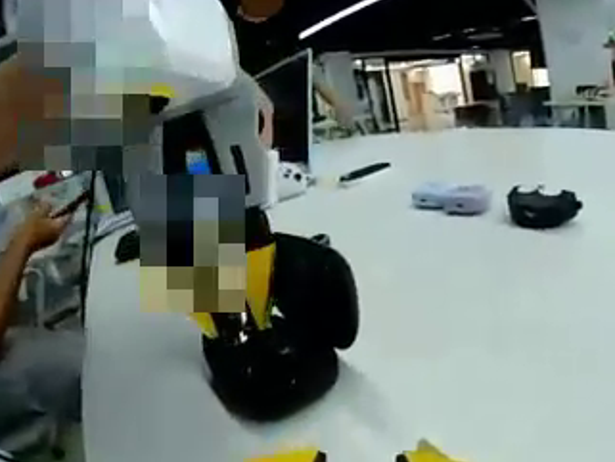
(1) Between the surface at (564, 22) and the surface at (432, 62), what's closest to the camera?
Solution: Of the surface at (564, 22) and the surface at (432, 62), the one in front from the camera's view is the surface at (564, 22).
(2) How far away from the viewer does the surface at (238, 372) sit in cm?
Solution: Seen from the camera, the surface at (238, 372) lies at a depth of 19 centimetres.
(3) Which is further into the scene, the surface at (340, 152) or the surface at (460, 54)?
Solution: Out of the surface at (340, 152) and the surface at (460, 54), the one further from the camera is the surface at (460, 54).
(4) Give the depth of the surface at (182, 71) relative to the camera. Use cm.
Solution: The distance from the camera to the surface at (182, 71) is 15 centimetres.
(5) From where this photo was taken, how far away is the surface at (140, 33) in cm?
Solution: The z-distance from the camera to the surface at (140, 33) is 14 centimetres.
